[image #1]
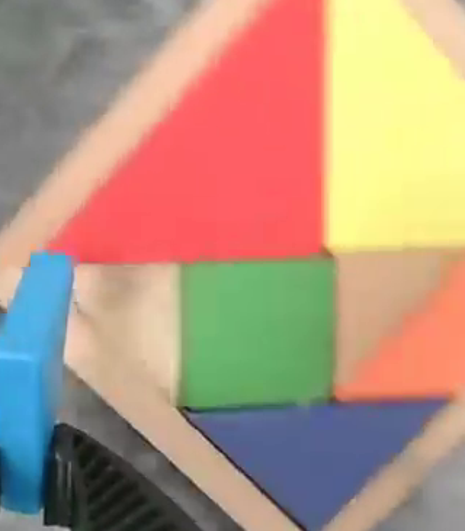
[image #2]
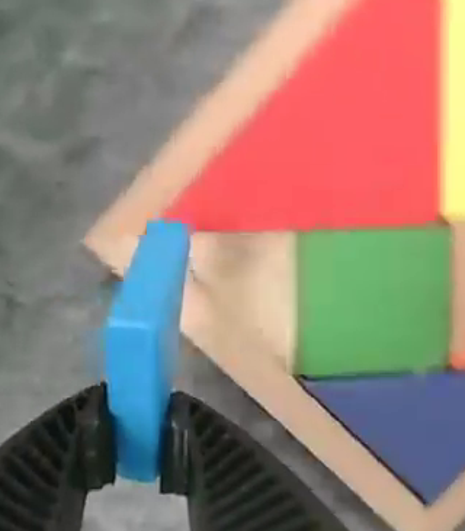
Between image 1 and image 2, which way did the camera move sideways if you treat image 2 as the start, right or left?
Right
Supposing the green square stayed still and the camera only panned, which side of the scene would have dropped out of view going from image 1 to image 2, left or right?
Right
